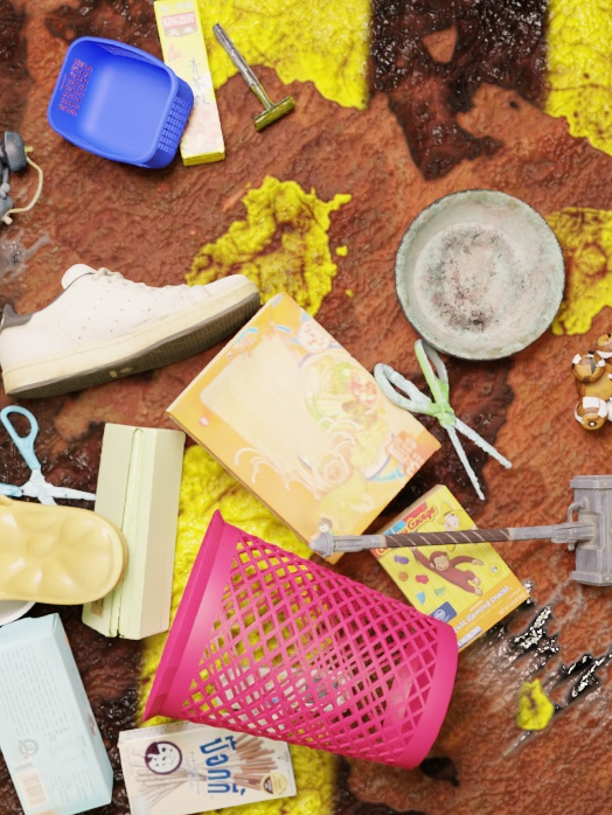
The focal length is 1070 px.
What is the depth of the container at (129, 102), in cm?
95.4
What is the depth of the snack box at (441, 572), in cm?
98.2
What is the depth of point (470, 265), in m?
0.972
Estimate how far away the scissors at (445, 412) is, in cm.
95.1
